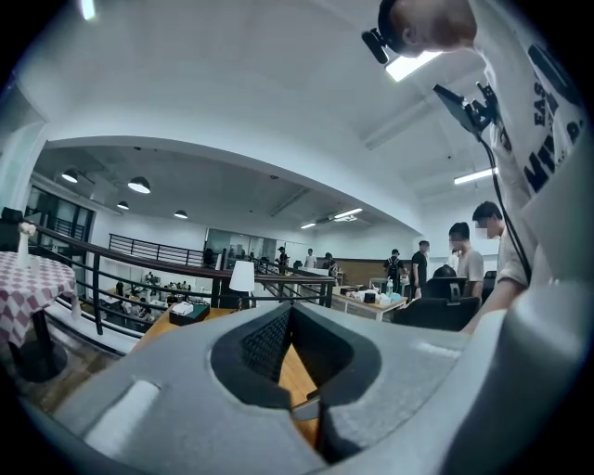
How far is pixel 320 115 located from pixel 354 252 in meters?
4.72

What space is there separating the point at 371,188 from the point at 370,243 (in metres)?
3.26

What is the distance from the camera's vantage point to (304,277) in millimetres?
1578

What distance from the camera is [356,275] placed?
5.10 metres

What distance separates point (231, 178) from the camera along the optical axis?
4104 millimetres

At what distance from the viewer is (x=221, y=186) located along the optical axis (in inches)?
179.60

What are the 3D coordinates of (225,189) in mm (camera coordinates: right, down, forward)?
(-2581, -1708, 4751)

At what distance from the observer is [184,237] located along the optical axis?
500.1 cm

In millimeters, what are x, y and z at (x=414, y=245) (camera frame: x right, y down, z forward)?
(3534, 288, 3404)

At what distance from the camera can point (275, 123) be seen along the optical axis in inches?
59.36

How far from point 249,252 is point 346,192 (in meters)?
5.06

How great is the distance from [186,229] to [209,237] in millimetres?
1077

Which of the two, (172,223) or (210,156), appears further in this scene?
(172,223)

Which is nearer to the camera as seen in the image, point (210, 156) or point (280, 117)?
point (210, 156)

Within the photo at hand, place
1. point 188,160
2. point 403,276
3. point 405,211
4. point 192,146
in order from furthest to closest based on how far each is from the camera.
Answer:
point 403,276, point 188,160, point 405,211, point 192,146

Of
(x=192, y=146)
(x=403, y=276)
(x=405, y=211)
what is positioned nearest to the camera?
(x=192, y=146)

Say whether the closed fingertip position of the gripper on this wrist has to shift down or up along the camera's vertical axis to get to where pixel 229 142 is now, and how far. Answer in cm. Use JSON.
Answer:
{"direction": "up", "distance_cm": 102.8}

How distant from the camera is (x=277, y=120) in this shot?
1530mm

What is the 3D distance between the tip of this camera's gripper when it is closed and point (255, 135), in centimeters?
179.2

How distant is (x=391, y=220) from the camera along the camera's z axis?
256.3 cm

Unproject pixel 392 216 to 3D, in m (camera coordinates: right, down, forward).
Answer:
(1.889, -0.371, 2.392)

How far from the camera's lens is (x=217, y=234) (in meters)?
5.53

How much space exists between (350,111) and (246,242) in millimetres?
5607

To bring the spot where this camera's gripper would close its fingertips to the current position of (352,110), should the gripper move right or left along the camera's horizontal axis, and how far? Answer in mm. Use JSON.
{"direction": "right", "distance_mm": 987}

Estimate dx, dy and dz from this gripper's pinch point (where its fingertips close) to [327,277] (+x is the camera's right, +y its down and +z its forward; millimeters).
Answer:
(395, 474, 1572)

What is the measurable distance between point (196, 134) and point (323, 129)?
1.79m
